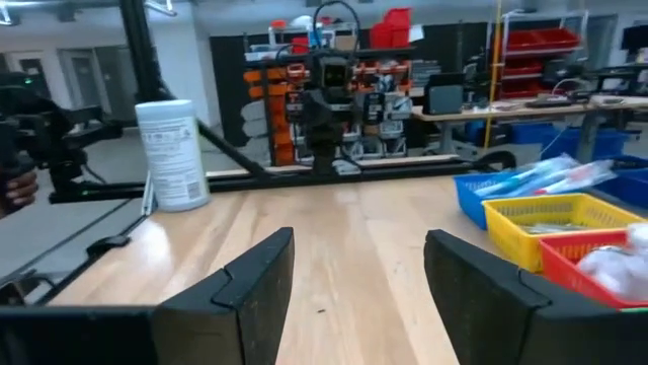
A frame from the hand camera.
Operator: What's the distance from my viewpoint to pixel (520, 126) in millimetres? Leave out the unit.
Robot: 3642
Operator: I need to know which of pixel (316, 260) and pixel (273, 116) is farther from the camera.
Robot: pixel (273, 116)
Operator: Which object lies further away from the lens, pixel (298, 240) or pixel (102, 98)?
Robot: pixel (102, 98)
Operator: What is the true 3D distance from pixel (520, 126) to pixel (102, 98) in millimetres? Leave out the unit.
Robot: 5393
